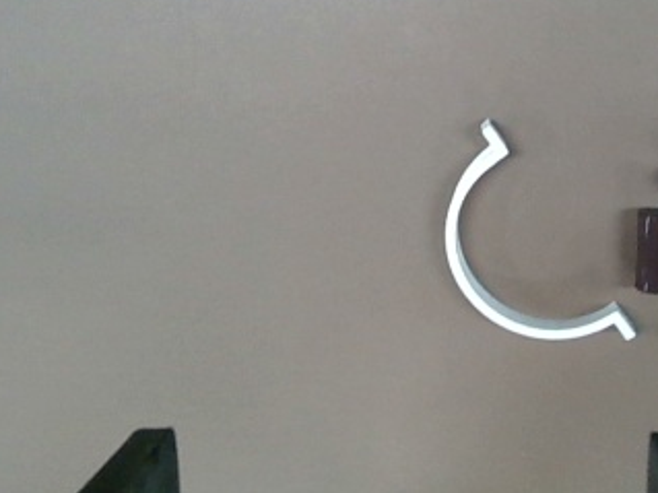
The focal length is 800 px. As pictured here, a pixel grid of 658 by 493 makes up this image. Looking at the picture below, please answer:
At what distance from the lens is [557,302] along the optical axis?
0.618m

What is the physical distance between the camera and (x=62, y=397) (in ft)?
2.469

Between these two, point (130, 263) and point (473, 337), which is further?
point (130, 263)

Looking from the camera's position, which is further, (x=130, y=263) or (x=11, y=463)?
(x=11, y=463)

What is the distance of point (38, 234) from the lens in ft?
2.333

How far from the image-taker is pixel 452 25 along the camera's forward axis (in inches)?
22.65

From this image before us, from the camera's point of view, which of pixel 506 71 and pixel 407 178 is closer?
pixel 506 71

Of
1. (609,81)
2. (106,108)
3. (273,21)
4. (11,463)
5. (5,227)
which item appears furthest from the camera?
(11,463)

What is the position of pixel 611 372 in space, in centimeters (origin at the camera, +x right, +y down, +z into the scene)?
(22.6, 10.1, 62.3)

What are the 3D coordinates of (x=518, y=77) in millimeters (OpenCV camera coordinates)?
(141, -126, 574)

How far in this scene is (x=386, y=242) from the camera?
63.8 cm

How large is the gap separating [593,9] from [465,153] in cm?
14.3

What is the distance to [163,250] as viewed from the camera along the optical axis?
0.688m

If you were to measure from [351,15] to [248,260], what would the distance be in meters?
0.215

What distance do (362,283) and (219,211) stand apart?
0.420 ft

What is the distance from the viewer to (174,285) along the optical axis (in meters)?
0.694

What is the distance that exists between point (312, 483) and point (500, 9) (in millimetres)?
429

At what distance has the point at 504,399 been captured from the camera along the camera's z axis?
2.142 feet

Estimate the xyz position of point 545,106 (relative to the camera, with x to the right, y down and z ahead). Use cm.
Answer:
(16.1, -10.4, 57.5)

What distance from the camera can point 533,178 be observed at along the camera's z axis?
594 mm

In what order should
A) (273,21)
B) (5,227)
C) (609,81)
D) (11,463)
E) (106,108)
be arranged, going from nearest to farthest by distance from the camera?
(609,81) → (273,21) → (106,108) → (5,227) → (11,463)

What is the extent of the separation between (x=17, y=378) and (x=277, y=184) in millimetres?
300

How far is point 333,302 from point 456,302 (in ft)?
0.331
